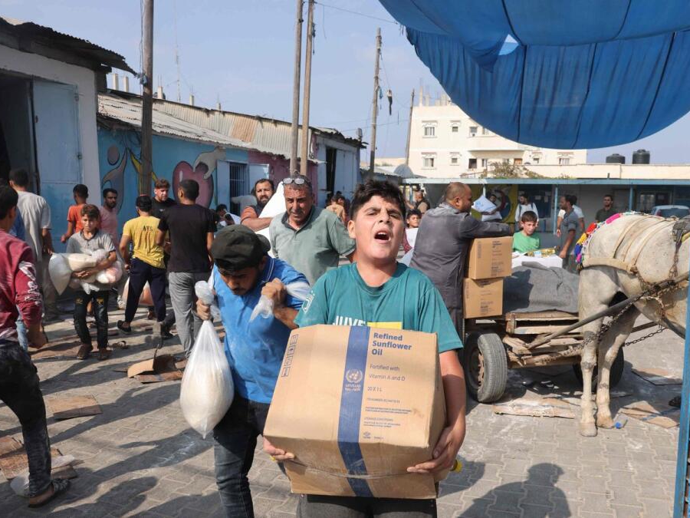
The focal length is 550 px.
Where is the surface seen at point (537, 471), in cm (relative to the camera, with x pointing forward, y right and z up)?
(389, 138, -153)

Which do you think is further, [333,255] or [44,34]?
[44,34]

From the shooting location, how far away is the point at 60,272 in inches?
235

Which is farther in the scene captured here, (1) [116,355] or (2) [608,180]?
(2) [608,180]

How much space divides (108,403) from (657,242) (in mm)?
5030

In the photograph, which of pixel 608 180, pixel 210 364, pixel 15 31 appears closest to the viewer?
pixel 210 364

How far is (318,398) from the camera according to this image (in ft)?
5.28

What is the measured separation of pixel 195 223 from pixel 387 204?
4227 millimetres

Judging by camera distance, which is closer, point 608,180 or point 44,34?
point 44,34

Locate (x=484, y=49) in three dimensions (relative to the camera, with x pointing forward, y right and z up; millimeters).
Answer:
(3789, 976, 1458)

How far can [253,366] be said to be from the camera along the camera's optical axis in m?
2.56

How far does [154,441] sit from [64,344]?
3.34m

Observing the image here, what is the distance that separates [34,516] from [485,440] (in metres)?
3.16

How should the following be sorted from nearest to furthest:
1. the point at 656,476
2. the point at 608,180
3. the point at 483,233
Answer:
the point at 656,476 → the point at 483,233 → the point at 608,180

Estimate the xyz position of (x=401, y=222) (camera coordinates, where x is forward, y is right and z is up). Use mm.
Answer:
(2032, 210, 133)

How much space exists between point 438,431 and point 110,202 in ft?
27.0

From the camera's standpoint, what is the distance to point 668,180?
22415 millimetres

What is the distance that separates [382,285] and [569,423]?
11.8ft

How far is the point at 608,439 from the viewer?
4418 mm

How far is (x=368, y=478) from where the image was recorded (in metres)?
1.64

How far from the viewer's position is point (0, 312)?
3210 millimetres

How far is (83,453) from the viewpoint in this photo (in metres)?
4.26

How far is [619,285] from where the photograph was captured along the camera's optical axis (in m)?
4.60
